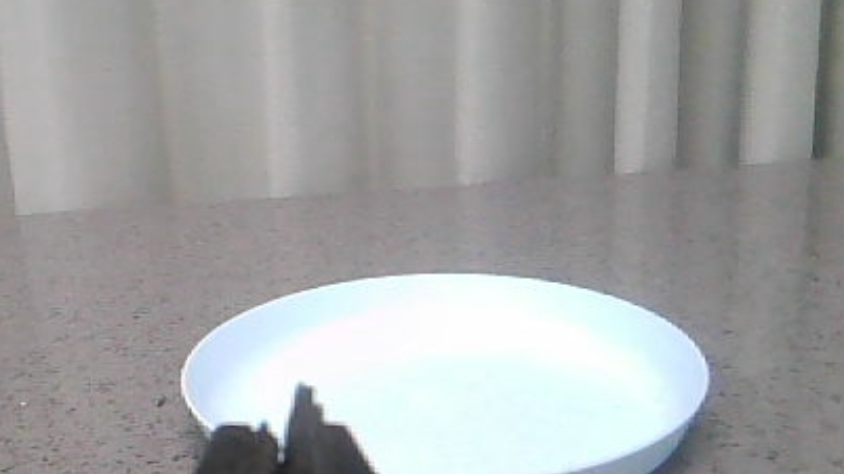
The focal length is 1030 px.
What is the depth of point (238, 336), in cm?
42.5
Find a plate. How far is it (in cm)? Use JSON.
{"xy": [453, 384], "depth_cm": 40.5}
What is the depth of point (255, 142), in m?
0.72
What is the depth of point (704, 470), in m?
0.33
